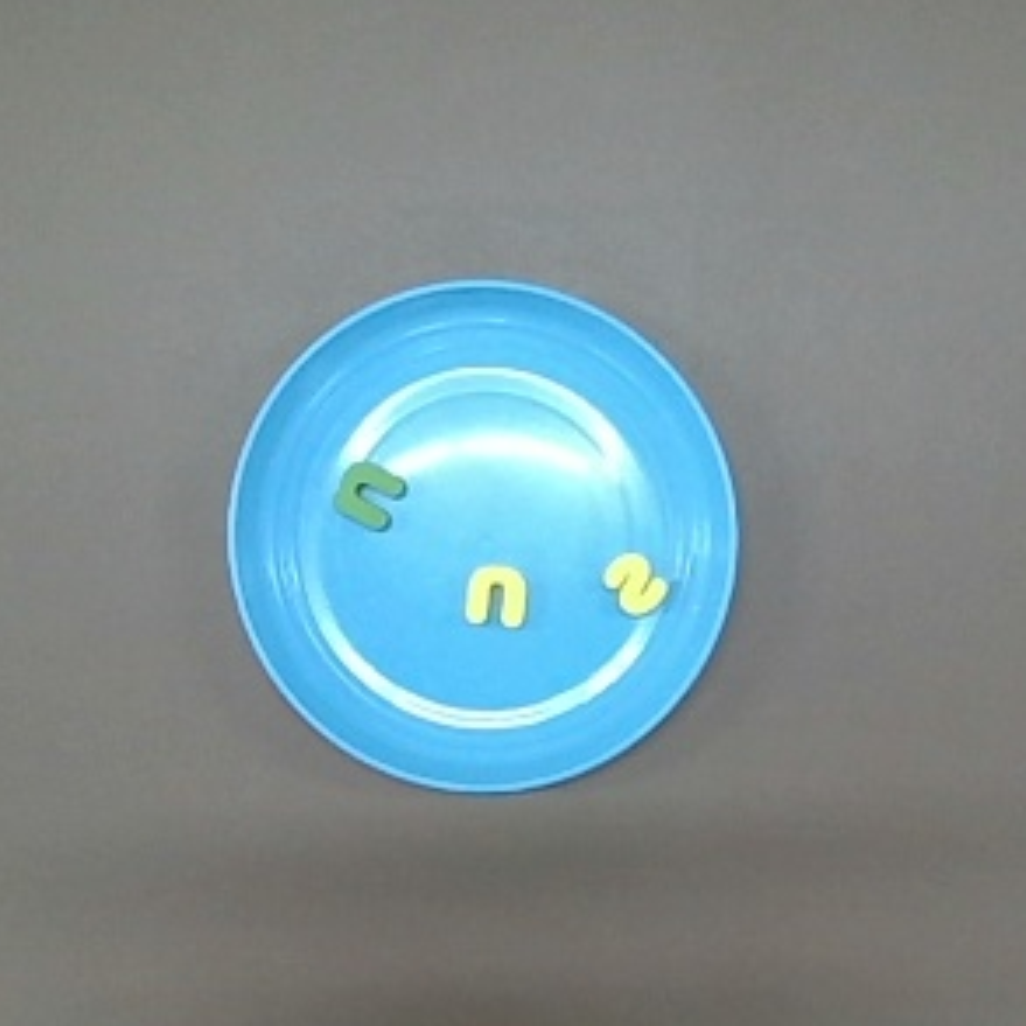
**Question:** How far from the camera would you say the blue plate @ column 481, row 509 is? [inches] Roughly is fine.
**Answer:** 21 inches

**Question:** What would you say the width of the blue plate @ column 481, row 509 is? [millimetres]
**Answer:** 197 millimetres

